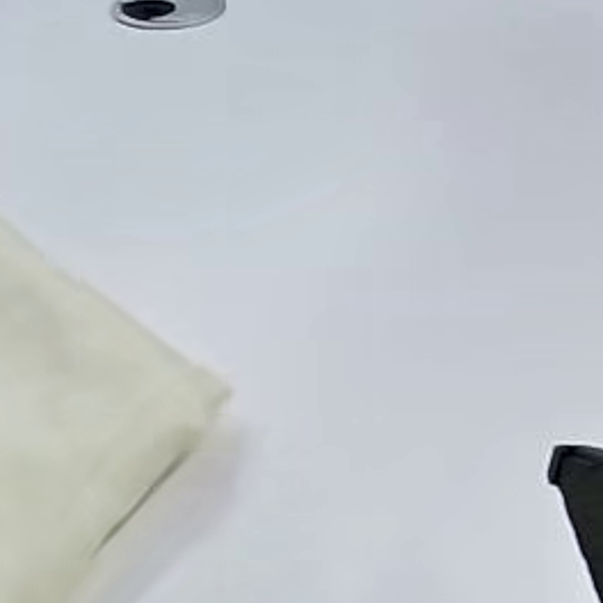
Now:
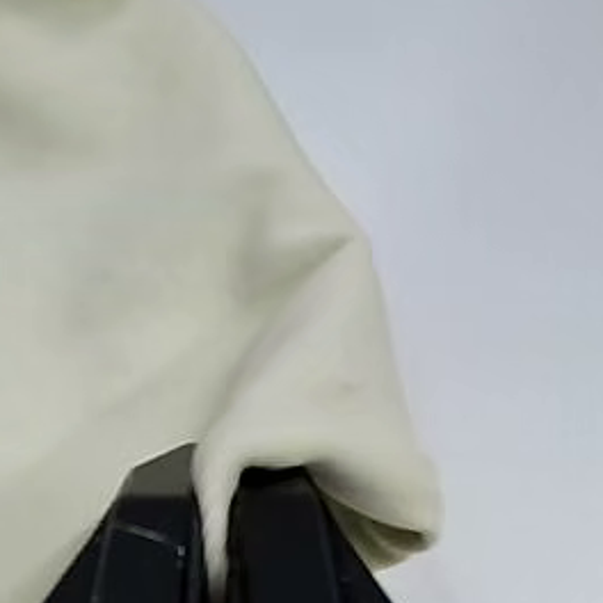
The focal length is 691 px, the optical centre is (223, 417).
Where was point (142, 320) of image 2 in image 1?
[3, 520]
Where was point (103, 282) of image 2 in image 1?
out of view
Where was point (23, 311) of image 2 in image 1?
out of view
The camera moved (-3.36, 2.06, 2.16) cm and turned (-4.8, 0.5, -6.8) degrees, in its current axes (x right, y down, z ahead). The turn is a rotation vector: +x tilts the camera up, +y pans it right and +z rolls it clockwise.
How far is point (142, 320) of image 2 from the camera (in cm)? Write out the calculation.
In image 1: (3, 520)
Lens distortion: small
Corrected for the turn = (3, 520) rotated by (4.8, -0.5, 6.8) degrees = (-9, 435)
Disparity in x = -9 - 142 = -151 px
Pixels from centre = -9 - 223 = -232 px
Depth = (focal length * move right - pixels from centre * move ahead) / disparity = (691 * (-3.36) - (-232) * 2.16) / (-151) = (-2321.76 - (-501.12)) / (-151) = -1820.64 / (-151) = 12.1 cm
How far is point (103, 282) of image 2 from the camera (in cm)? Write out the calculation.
In image 1: out of view, so can't triangulate
Depth ≈ 12.7 cm
